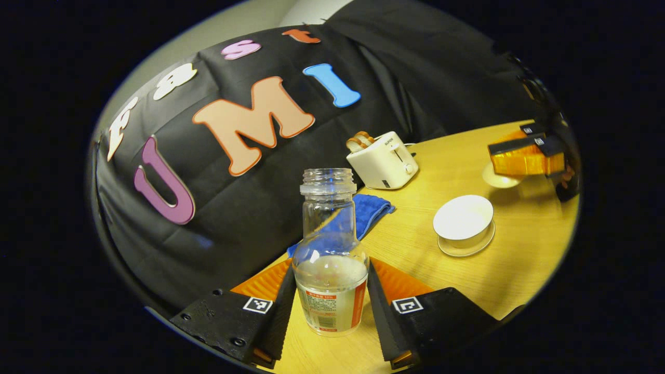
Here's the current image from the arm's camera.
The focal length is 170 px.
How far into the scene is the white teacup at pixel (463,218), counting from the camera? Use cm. 17.8 centimeters
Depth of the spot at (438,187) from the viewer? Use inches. 15.3 inches
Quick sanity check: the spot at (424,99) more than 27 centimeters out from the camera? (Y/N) Y
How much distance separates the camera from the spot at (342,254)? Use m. 0.106 meters
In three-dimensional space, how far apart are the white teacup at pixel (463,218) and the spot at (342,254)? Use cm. 19.2 centimeters
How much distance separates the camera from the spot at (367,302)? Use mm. 195 millimeters
